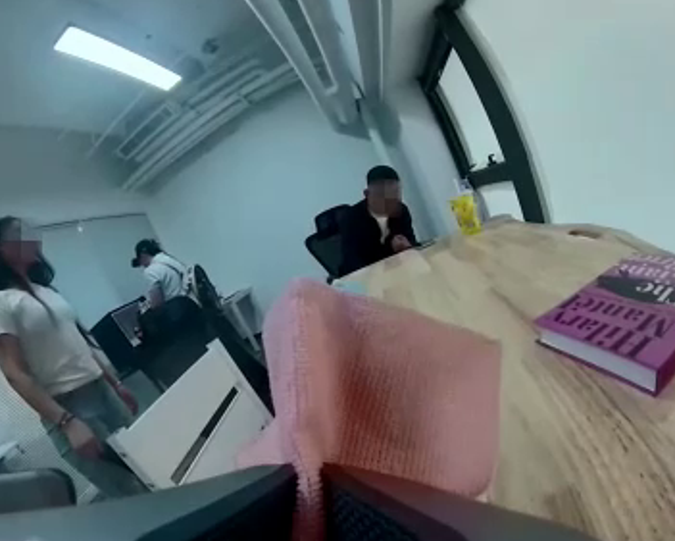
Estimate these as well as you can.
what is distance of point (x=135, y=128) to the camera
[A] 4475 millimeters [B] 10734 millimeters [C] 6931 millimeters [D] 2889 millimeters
[D] 2889 millimeters
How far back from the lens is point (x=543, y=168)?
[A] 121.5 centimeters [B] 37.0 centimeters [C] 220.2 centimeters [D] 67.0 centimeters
[A] 121.5 centimeters
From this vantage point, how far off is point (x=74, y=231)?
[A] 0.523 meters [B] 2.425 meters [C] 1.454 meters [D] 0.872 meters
[B] 2.425 meters
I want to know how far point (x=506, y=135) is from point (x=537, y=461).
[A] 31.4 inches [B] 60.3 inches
[B] 60.3 inches
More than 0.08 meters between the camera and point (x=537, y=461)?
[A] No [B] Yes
[B] Yes
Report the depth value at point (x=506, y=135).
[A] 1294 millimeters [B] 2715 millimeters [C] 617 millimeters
[A] 1294 millimeters
